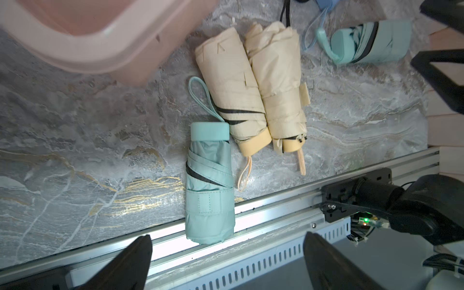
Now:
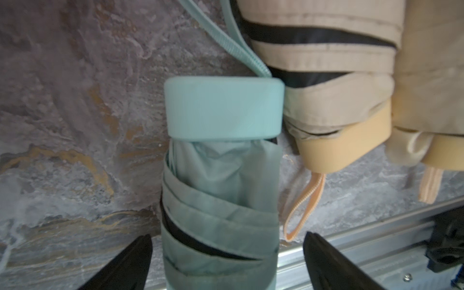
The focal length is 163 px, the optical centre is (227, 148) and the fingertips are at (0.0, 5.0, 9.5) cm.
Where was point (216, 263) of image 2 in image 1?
[209, 186]
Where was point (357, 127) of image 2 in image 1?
[255, 137]
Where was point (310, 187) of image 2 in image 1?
[246, 164]
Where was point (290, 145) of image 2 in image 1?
[237, 148]
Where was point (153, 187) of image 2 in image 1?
[180, 165]
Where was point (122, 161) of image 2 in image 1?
[169, 153]
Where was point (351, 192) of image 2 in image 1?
[270, 171]
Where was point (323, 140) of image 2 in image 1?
[245, 142]
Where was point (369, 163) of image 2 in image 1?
[275, 157]
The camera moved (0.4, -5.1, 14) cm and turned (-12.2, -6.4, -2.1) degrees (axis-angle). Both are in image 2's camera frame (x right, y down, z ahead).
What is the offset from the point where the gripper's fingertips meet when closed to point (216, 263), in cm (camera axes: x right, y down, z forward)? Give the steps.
Same point in image 1: (209, 186)
Lens distortion: small
With the camera's turn undone = (209, 186) rotated by (12.2, 6.4, 2.1) degrees = (227, 150)
Shift in y = 150 - 263 = -113 px
Pixels from centre = 150 - 148 = 2 px
Depth = (focal length · move down - pixels from centre · move ahead) / shift = (163 · (-5.1) - 2 · 14) / (-113) = (-831.3 - 28) / (-113) = -859.3 / (-113) = 7.6 cm
Right of the camera ≈ -0.5 cm
Down from the camera ≈ 5.1 cm
Offset = (right, down, depth) - fingertips = (-0.5, 5.1, 7.6) - (0.0, 5.0, 9.5) = (-0.5, 0.1, -1.9) cm
Between the fingers? yes
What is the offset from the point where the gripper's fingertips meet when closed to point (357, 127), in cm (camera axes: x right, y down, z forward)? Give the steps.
Same point in image 1: (255, 137)
Lens distortion: small
With the camera's turn undone = (255, 137) rotated by (12.2, 6.4, 2.1) degrees = (277, 102)
Shift in x = 277 - 357 = -80 px
Pixels from centre = 277 - 227 = 50 px
Depth = (focal length · move right - pixels from centre · move ahead) / shift = (163 · 0.4 - 50 · 14) / (-80) = (65.2 - 700) / (-80) = -634.8 / (-80) = 7.9 cm
Right of the camera = (x - centre x) · depth / focal length = (357 - 227) · 7.9 / 163 = 6.3 cm
Down from the camera = (y - centre y) · depth / focal length = (127 - 148) · 7.9 / 163 = -1.0 cm
Offset = (right, down, depth) - fingertips = (6.3, -1.0, 7.9) - (0.0, 5.0, 9.5) = (6.3, -6.0, -1.6) cm
Between the fingers? no
